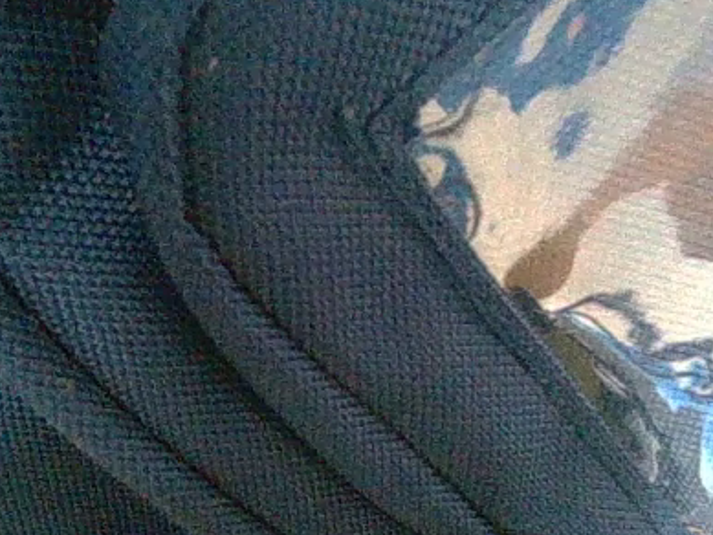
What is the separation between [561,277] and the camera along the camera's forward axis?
0.290ft

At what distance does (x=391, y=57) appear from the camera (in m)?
0.069

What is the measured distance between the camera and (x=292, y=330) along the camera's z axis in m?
0.073

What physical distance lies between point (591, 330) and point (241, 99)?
0.053 meters

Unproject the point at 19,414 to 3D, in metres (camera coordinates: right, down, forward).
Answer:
(-0.037, 0.016, 0.075)

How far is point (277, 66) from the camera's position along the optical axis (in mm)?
66

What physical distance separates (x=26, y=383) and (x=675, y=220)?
0.076 meters

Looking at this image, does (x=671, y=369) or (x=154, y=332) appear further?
(x=671, y=369)

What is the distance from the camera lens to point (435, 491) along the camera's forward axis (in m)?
0.081

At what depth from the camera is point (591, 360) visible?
9.3 cm

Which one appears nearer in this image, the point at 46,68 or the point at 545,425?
the point at 46,68

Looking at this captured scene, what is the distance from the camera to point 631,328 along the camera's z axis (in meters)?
0.094

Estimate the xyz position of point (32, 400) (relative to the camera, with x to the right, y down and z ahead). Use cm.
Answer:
(-3.3, 1.3, 7.0)

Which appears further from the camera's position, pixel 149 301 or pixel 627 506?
pixel 627 506

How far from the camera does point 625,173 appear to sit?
88 mm

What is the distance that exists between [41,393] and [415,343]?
0.039 metres

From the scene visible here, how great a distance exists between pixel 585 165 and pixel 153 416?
0.056 meters

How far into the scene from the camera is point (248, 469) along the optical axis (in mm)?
77

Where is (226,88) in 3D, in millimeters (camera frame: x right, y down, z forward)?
(-12, -16, 65)

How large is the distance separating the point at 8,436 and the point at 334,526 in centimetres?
3.8

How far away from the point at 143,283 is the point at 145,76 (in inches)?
0.78
